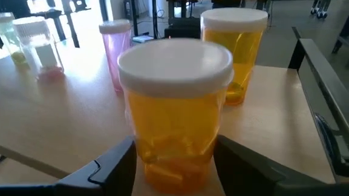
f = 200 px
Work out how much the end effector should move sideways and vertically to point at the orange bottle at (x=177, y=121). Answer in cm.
Left: 0.4 centimeters; up: 2.5 centimeters.
